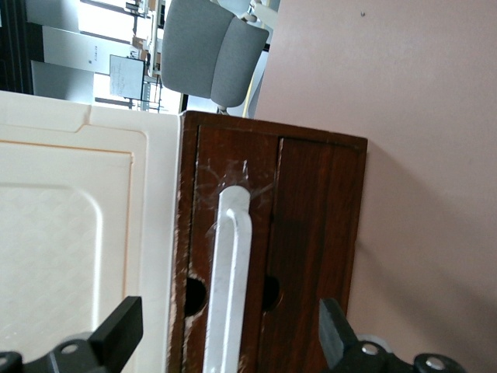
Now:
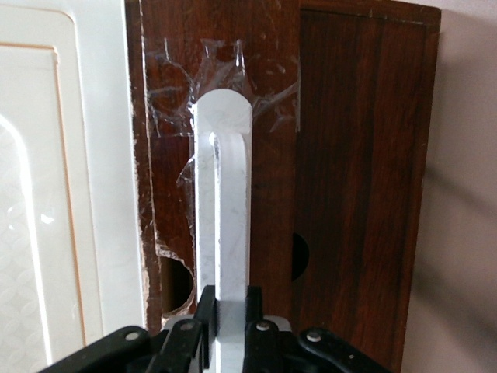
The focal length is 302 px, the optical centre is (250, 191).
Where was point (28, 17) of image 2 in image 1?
[119, 135]
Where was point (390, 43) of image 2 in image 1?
[338, 159]
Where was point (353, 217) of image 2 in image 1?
[312, 267]
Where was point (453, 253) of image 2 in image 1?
[372, 292]
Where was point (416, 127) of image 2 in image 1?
[352, 209]
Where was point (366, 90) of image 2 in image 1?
[323, 186]
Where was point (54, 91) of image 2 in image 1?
[127, 180]
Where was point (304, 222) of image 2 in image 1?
[280, 270]
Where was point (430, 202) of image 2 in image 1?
[360, 257]
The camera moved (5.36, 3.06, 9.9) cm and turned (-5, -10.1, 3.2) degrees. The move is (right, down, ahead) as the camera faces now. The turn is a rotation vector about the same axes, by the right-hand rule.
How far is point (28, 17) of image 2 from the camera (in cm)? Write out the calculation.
Match in image 1: (119, 135)
Lens distortion: small
Without the rotation = (119, 135) rotated by (5, 10.1, -3.2) degrees = (173, 117)
Shift in x = 173 - 28 = 145 px
Pixels from centre = 173 - 250 = -77 px
Depth = (focal length × move right - pixels from centre × move ahead) / shift = (302 × 5.36 - (-77) × 9.9) / 145 = (1618.72 - (-762.3)) / 145 = 2381.02 / 145 = 16.4 cm
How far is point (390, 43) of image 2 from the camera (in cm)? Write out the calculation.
Match in image 1: (338, 159)
Lens distortion: small
Without the rotation = (338, 159) rotated by (5, 10.1, -3.2) degrees = (398, 122)
Shift in y = 122 - 43 = 79 px
Pixels from centre = 122 - 191 = -69 px
Depth = (focal length × move down - pixels from centre × move ahead) / shift = (302 × 3.06 - (-69) × 9.9) / 79 = (924.12 - (-683.1)) / 79 = 1607.22 / 79 = 20.3 cm
